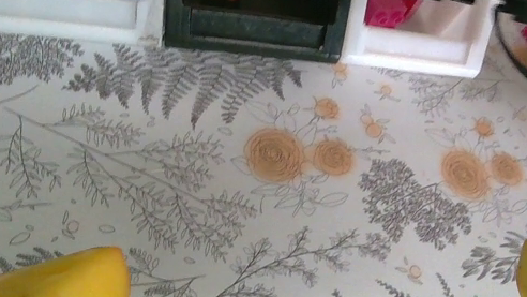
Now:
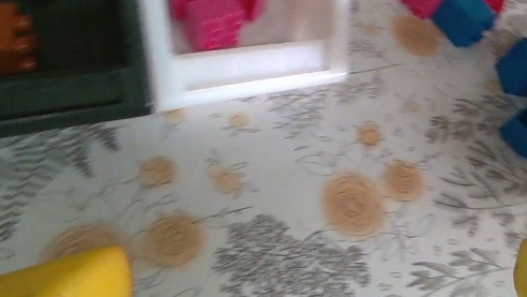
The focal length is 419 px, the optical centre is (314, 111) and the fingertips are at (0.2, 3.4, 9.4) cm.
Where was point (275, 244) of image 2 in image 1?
[403, 183]
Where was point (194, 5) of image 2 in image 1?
out of view
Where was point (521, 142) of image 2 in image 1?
out of view
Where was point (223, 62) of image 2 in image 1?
[392, 39]
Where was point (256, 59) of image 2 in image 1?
[415, 43]
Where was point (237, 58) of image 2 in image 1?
[402, 38]
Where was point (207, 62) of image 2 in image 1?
[382, 36]
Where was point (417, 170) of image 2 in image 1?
[519, 165]
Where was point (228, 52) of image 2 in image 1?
[398, 32]
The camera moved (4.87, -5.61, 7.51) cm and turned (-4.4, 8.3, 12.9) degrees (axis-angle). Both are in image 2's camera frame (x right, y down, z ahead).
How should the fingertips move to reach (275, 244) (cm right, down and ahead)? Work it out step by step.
In image 1: (403, 183)
Lens distortion: small
Without the rotation = (403, 183) rotated by (4.4, -8.3, -12.9) degrees = (351, 135)
Parallax in y = 135 - 244 = -109 px
Pixels from centre = 135 - 111 = 24 px
Depth = (focal length × move down - pixels from centre × move ahead) / parallax = (419 × (-5.61) - 24 × 7.51) / (-109) = (-2350.59 - 180.24) / (-109) = -2530.83 / (-109) = 23.2 cm
Right of the camera = (x - centre x) × depth / focal length = (275 - 314) × 23.2 / 419 = -2.2 cm
Down from the camera = (y - centre y) × depth / focal length = (244 - 111) × 23.2 / 419 = 7.4 cm
From the fingertips = (right, down, depth) - fingertips = (-2.2, 7.4, 23.2) - (0.2, 3.4, 9.4) = (-2.4, 4.0, 13.8) cm
Between the fingers? no
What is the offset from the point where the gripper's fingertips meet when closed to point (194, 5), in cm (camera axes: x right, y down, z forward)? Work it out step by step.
In image 1: out of view, so can't triangulate
Depth by eye ≈ 26.0 cm
Right of the camera = (x - centre x) × depth / focal length = (194 - 314) × 26.0 / 419 = -7.4 cm
Down from the camera = (y - centre y) × depth / focal length = (5 - 111) × 26.0 / 419 = -6.6 cm
From the fingertips = (right, down, depth) - fingertips = (-7.4, -6.6, 26.0) - (0.2, 3.4, 9.4) = (-7.6, -10.0, 16.6) cm
Between the fingers? no
